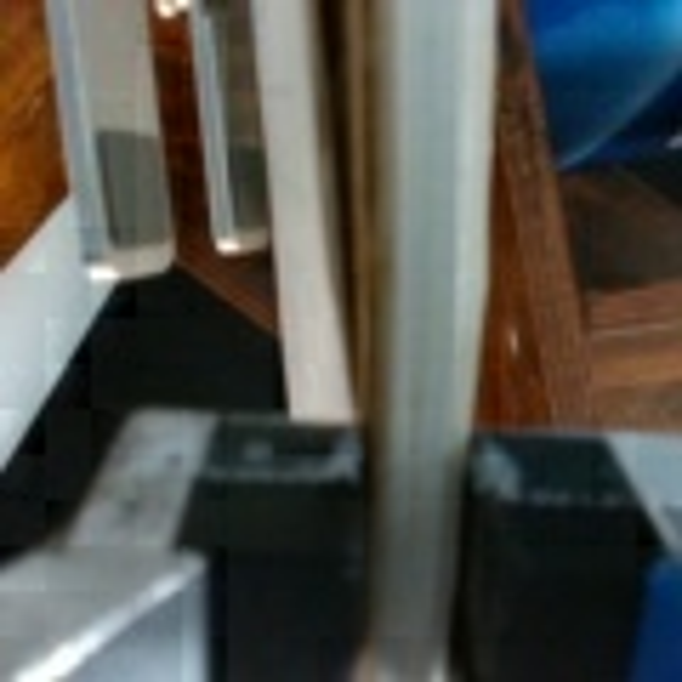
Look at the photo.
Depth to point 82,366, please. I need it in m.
0.592 m
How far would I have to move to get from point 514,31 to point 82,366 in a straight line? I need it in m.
0.432 m
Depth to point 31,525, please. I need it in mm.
628 mm
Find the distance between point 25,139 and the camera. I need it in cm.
33.5 cm
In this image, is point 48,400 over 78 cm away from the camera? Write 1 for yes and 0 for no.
0
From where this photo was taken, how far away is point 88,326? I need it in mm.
548 mm
